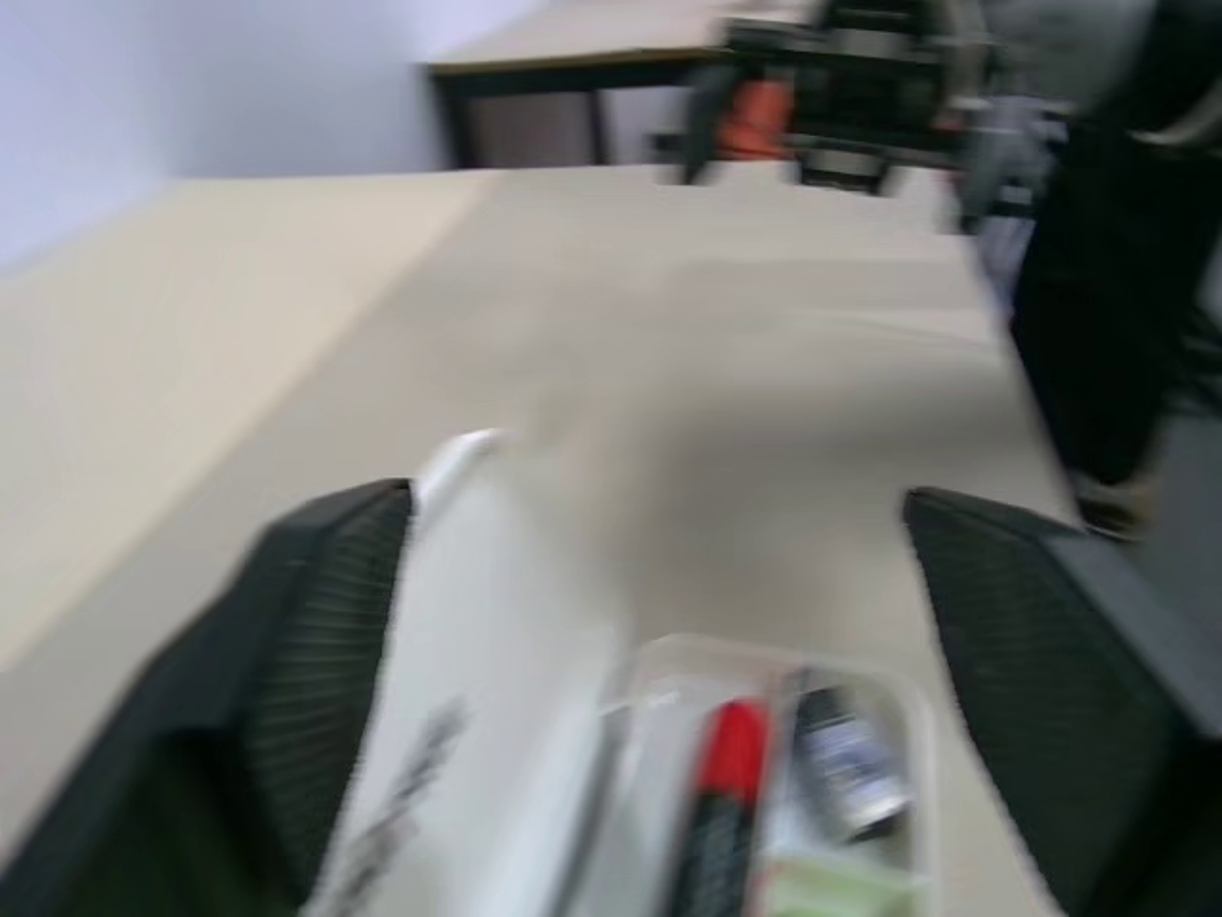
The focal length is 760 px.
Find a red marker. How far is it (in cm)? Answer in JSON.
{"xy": [715, 858], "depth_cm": 18.5}
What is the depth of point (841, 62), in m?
0.246
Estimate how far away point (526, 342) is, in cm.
44.8
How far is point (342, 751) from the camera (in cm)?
7.4
